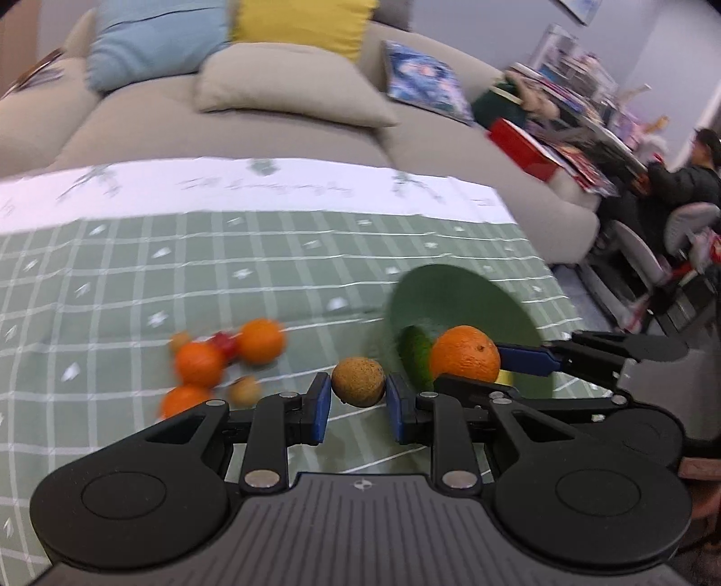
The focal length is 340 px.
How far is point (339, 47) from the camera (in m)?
0.850
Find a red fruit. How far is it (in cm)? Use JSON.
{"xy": [224, 344], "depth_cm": 27.4}
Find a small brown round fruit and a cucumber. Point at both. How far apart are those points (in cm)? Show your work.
Small brown round fruit: pixel (358, 382), depth ≈ 14.4 cm
Cucumber: pixel (417, 356), depth ≈ 31.4 cm
Difference across the image ≈ 5.7 cm
Depth difference = 31.4 - 14.4 = 17.0 cm
Total distance = sqrt(difference across the image^2 + depth difference^2) = sqrt(5.7^2 + 17.0^2) = 17.9 cm
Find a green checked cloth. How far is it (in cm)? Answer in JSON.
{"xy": [225, 280], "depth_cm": 33.7}
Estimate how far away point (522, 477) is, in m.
0.056
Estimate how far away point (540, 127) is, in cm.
133.0
